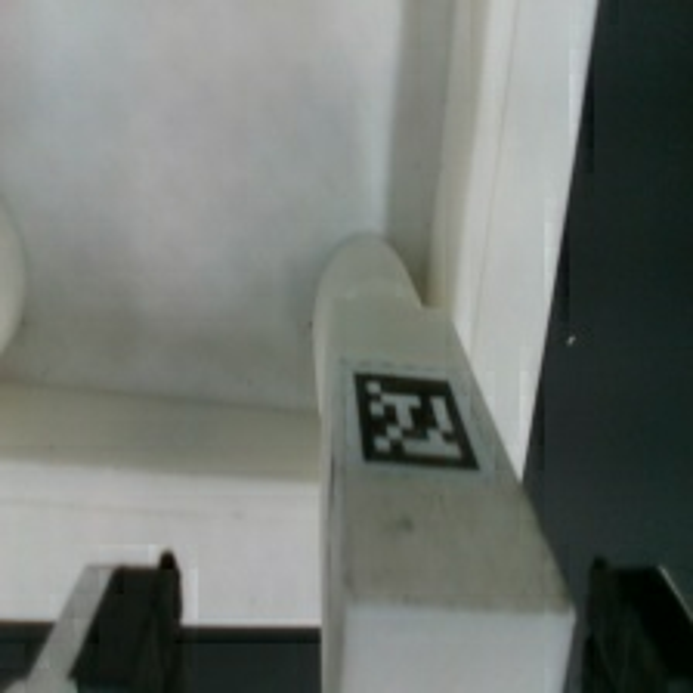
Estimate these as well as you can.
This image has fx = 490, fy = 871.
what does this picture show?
a close-up of a pale block-like piece with a square printed marker on it, standing at the corner of a white, raised-edge surface.
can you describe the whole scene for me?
a pale, squared-off piece with a rounded far end and a black and white marker rises toward the camera from the inside corner of a white, tray-like surface. dark gripper fingers show at the bottom left and bottom right, and part of another rounded white shape pokes in at the left edge. beyond the white rim, the background is dark.
Could you estimate how far the spot at pixel 286,51 is from the camera? Reply in plain English.
Roughly 0.138 metres from the viewpoint.
How far does the pale tray floor seen at 187,218 lie from the point of view of this shot? Reply in plain English.
Maybe 0.143 metres.
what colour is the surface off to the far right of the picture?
it's a very dark grey, almost black.
